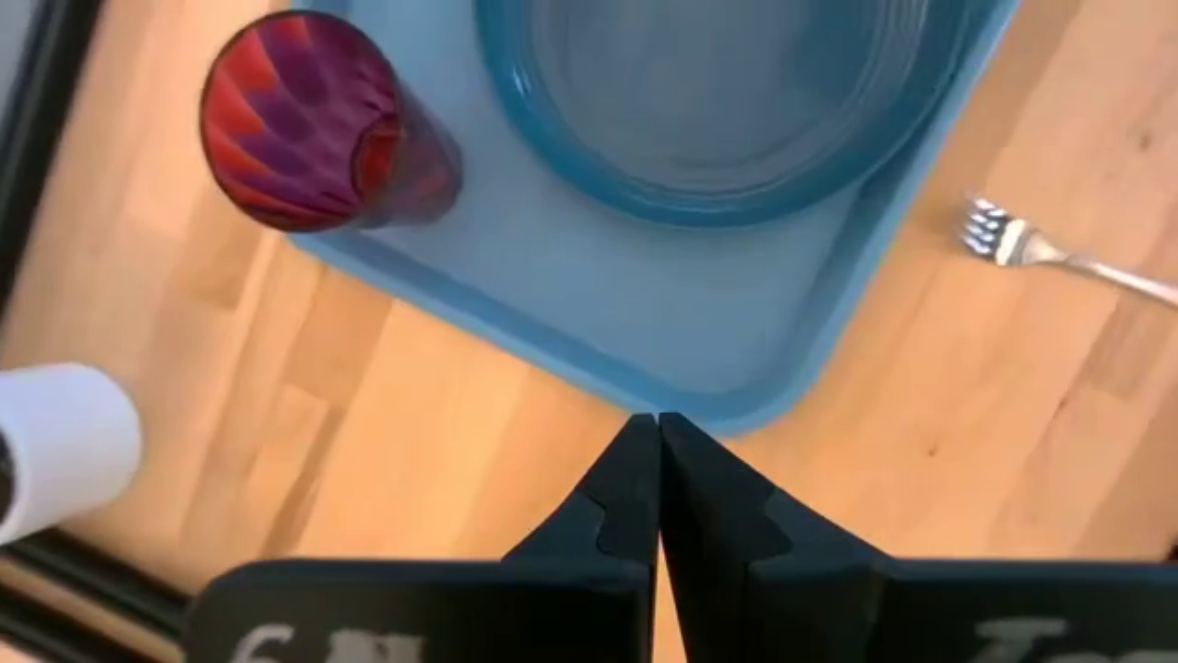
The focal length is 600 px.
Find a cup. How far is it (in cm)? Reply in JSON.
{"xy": [70, 439], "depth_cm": 35.0}
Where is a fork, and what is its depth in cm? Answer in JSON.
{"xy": [1007, 242], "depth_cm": 32.4}
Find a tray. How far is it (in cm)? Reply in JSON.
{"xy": [685, 321], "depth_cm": 34.9}
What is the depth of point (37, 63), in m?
0.36
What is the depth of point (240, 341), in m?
0.38
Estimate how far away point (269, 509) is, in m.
0.39
